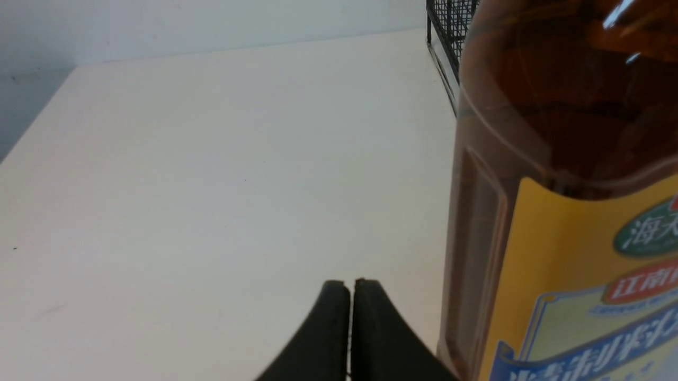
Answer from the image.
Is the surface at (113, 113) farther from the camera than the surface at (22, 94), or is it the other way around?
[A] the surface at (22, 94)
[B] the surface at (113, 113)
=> [A]
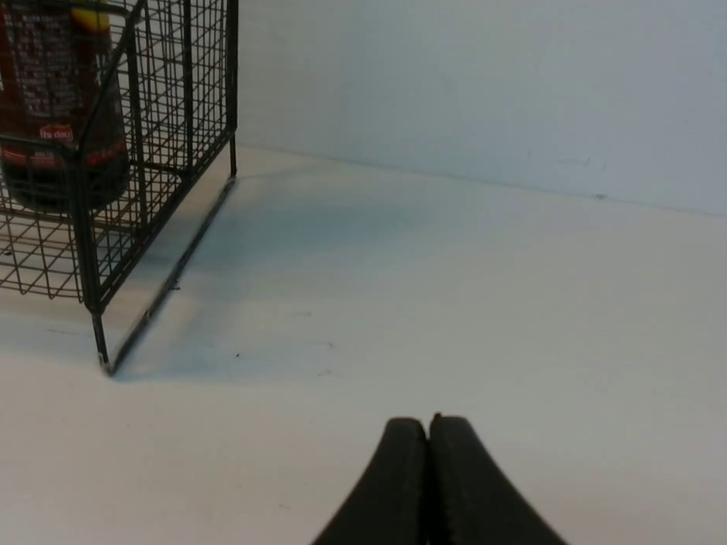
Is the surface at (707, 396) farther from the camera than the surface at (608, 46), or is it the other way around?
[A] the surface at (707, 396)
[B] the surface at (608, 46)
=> [B]
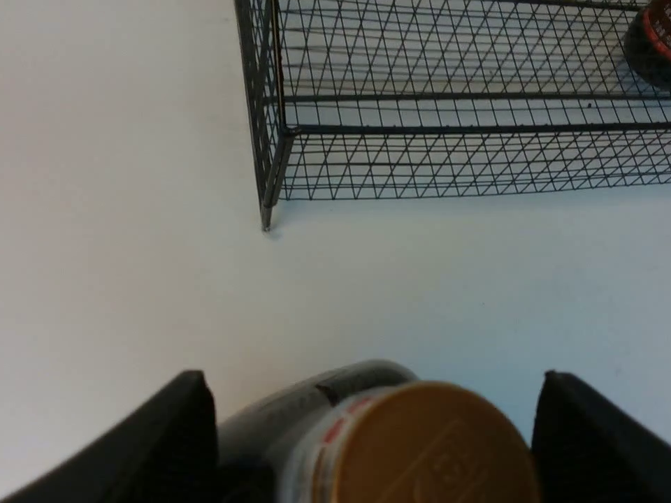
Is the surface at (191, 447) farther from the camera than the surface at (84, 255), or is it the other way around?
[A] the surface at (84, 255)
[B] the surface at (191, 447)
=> [A]
